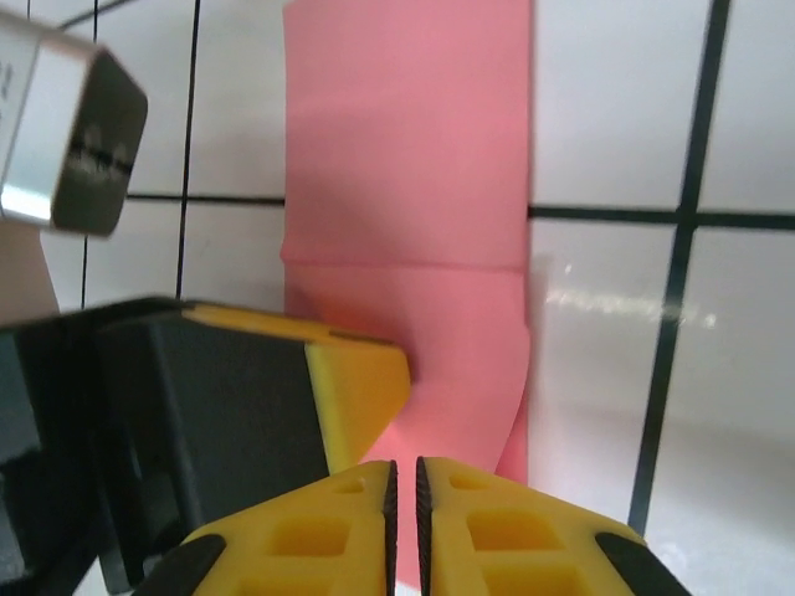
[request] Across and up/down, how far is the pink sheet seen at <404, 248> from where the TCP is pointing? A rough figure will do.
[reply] 0 cm to the left / 2 cm up
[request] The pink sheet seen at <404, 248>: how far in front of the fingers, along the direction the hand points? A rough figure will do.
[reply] 8 cm
